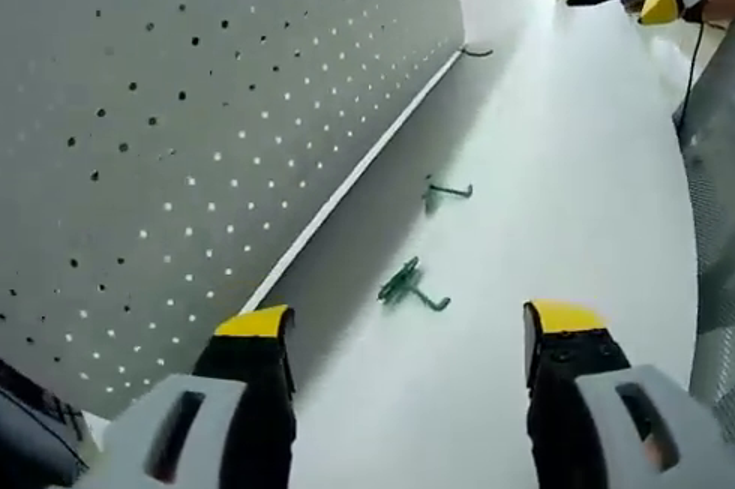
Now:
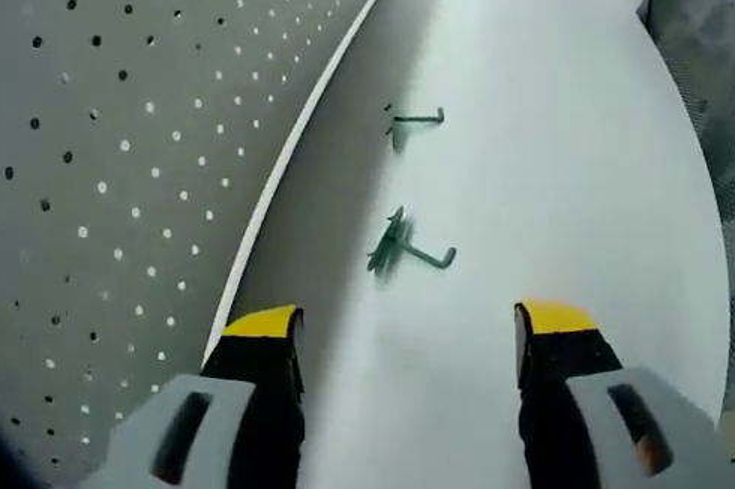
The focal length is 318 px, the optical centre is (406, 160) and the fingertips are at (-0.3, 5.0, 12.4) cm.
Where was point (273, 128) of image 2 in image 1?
[317, 189]
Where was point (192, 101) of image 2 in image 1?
[252, 156]
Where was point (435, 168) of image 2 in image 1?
[455, 233]
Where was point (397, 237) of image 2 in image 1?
[407, 279]
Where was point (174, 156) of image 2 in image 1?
[228, 197]
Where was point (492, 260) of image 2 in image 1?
[482, 313]
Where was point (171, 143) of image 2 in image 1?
[228, 186]
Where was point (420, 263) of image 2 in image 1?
[421, 304]
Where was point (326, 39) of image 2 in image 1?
[388, 110]
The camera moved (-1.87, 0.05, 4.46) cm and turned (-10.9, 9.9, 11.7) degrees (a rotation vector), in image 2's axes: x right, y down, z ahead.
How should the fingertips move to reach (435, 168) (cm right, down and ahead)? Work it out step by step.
Same point in image 1: (455, 233)
Lens distortion: small
Without the rotation = (455, 233) rotated by (10.9, -9.9, -11.7) degrees = (407, 165)
Parallax in x = 407 - 435 = -28 px
Pixels from centre = 407 - 406 = 1 px
Depth = (focal length × move right - pixels from centre × move ahead) / parallax = (318 × (-1.87) - 1 × 4.46) / (-28) = (-594.66 - 4.46) / (-28) = -599.12 / (-28) = 21.4 cm
Right of the camera = (x - centre x) × depth / focal length = (435 - 406) × 21.4 / 318 = 2.0 cm
Down from the camera = (y - centre y) × depth / focal length = (168 - 160) × 21.4 / 318 = 0.5 cm
From the fingertips = (right, down, depth) - fingertips = (2.0, 0.5, 21.4) - (-0.3, 5.0, 12.4) = (2.3, -4.5, 9.0) cm
If I closed now, would that point be between the fingertips? no
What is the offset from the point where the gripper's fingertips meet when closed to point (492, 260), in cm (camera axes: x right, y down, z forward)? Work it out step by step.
Same point in image 1: (482, 313)
Lens distortion: too large to triangulate
Estimated depth ≈ 17.7 cm
Right of the camera ≈ 5.1 cm
Down from the camera ≈ 5.9 cm
From the fingertips = (right, down, depth) - fingertips = (5.1, 5.9, 17.7) - (-0.3, 5.0, 12.4) = (5.4, 0.9, 5.3) cm
If I closed now, would that point be between the fingertips? no
